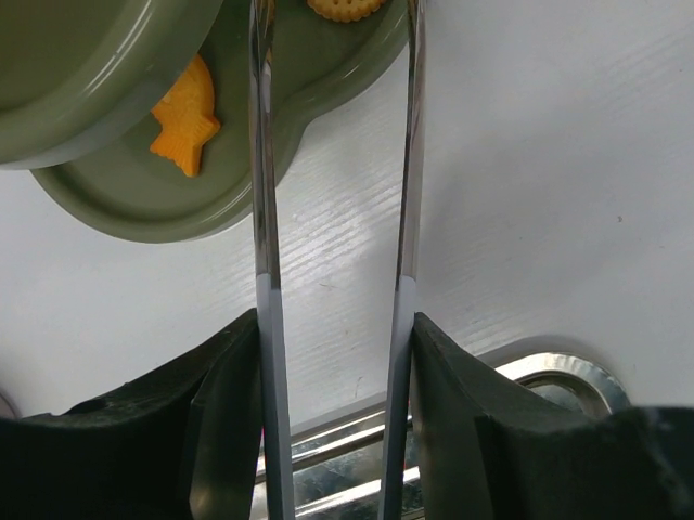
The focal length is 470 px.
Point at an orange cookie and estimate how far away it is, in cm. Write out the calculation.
Position in the image: (184, 111)
Endpoints: (164, 156), (212, 87)
Size in pixels = sqrt((212 - 164)^2 + (156 - 87)^2) = 84 px
True size ≈ 4.3 cm
Depth = focal length * true size / size in pixels = 470 * 4.3 / 84 = 24.1 cm
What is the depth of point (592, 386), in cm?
21.9
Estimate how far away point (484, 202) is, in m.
0.226
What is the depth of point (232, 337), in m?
0.114
